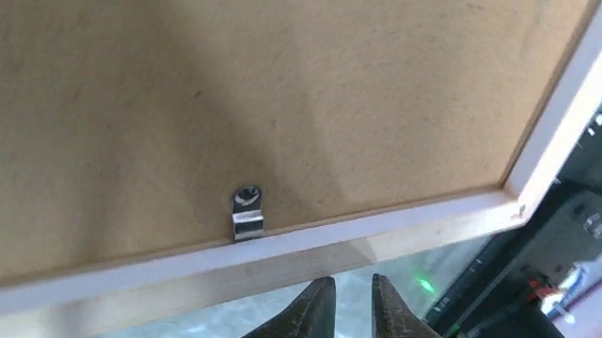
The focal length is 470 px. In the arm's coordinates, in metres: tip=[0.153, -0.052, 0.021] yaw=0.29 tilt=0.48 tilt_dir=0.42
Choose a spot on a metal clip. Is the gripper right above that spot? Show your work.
Metal clip: pixel (246, 200)
Spot straight below the gripper: (332, 248)
Gap right in the image ≈ -0.023 m
Gap up in the image ≈ 0.028 m
Image right, in the arm's axes = (cos(yaw), sin(yaw)) = (cos(0.29), sin(0.29)) = (0.958, 0.286)
Image up, in the arm's axes = (-sin(yaw), cos(yaw)) = (-0.286, 0.958)
Move = gap right × image right + gap up × image up = -0.023 × (0.958, 0.286) + 0.028 × (-0.286, 0.958) = (-0.030, 0.020) m
Target = tip + move = (0.153, -0.052) + (-0.030, 0.020) = (0.123, -0.032) m
Distance to move = √((-0.030)² + 0.020²) = 0.036 m
Lined up (within 0.02 m)? 0.036 ≥ 0.02, so no
